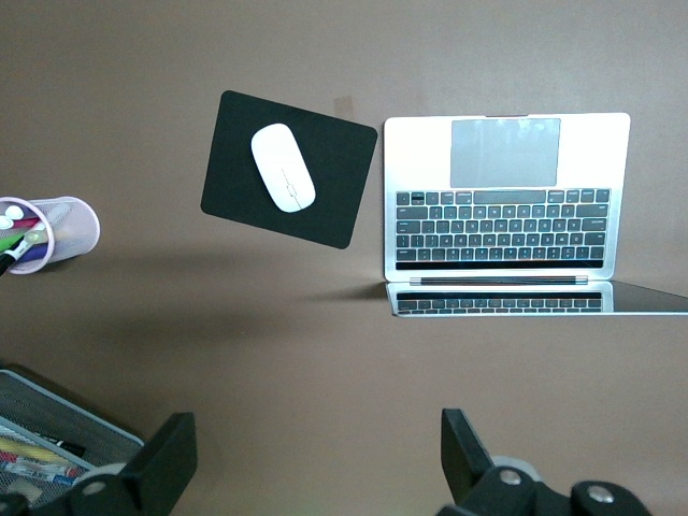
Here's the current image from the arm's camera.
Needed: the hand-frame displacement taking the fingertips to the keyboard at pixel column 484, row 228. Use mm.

Roughly 187 mm to the right, 73 mm up and 383 mm forward.

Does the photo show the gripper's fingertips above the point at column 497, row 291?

No.

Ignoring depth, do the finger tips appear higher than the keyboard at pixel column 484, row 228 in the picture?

No.

